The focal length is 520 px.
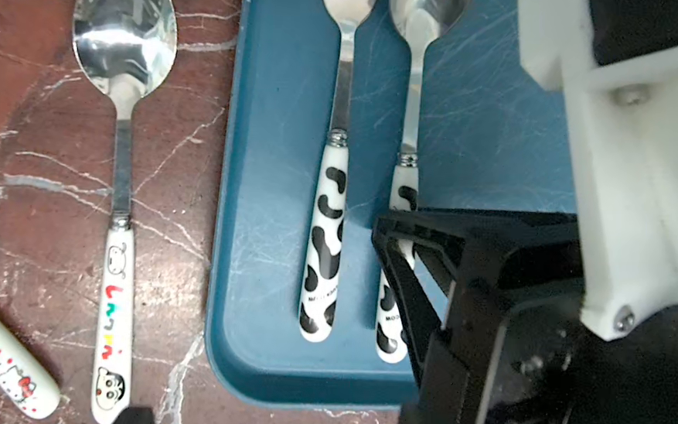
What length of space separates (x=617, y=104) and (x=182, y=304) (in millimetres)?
177

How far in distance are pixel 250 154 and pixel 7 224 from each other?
0.10 m

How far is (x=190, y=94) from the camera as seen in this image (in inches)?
7.91

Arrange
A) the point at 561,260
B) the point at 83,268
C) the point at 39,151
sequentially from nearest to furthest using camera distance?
1. the point at 561,260
2. the point at 39,151
3. the point at 83,268

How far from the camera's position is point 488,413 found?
140mm

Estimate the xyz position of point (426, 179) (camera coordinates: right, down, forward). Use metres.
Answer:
(0.037, -0.015, 0.237)

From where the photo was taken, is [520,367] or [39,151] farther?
[39,151]

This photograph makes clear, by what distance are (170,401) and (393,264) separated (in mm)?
118

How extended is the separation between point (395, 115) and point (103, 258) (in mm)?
135

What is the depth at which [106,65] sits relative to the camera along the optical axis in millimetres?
177

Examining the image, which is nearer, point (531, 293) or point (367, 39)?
point (531, 293)

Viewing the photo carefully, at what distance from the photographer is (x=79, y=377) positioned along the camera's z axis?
0.22 m

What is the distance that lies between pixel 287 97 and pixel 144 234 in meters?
0.08

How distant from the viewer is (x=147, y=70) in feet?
0.60

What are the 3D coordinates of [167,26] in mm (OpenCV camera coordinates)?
(-62, -63, 175)

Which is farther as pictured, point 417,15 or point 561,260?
point 417,15

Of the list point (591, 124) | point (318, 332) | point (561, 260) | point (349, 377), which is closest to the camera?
point (591, 124)

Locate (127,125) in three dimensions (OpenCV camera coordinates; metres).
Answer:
(-0.083, -0.032, 0.193)

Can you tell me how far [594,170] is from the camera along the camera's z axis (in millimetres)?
134

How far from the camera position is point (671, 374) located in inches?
5.14

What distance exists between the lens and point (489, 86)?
0.764 feet

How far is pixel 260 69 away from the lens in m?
0.20
